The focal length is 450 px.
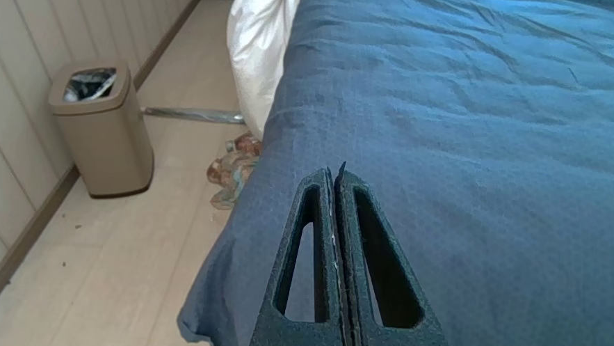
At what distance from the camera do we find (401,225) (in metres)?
0.357

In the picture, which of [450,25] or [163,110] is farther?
[163,110]

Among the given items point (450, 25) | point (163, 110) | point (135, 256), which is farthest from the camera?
point (163, 110)

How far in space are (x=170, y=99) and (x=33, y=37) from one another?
48.1cm

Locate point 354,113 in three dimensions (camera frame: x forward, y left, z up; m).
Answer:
(0.440, -0.045, 0.056)

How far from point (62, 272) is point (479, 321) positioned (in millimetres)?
902

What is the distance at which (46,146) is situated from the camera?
105.1 cm

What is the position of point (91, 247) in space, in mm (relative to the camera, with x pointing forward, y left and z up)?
(998, 487, -168)

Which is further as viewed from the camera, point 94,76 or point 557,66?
point 94,76

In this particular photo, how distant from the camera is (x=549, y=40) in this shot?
0.566m

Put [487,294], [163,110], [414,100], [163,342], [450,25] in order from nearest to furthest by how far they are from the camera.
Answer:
[487,294] → [414,100] → [450,25] → [163,342] → [163,110]

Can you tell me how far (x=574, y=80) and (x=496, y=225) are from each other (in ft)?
0.781

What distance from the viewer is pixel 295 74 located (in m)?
0.537

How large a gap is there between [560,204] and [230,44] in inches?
29.99

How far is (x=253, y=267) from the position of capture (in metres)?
0.370

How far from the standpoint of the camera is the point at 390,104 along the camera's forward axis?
1.479 feet

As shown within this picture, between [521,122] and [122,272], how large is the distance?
82.9 cm

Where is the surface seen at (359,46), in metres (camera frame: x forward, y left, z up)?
(0.551, -0.062, 0.150)

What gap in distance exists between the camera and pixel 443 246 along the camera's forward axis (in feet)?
1.149

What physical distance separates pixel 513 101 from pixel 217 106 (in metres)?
1.081

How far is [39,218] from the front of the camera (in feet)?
3.343

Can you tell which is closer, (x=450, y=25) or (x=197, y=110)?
(x=450, y=25)

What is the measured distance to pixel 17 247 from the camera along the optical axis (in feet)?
3.133
